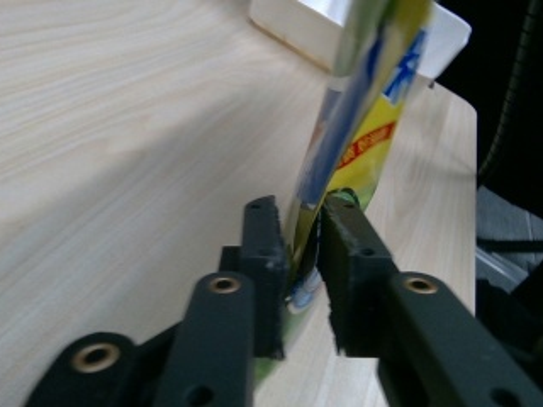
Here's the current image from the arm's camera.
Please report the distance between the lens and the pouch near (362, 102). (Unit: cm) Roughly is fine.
about 10 cm

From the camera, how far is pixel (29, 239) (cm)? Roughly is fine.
about 16 cm

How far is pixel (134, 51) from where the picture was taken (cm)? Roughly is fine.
about 29 cm

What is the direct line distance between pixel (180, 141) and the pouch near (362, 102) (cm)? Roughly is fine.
about 17 cm

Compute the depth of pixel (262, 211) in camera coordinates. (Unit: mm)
about 105 mm

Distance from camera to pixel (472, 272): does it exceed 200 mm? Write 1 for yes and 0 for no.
1

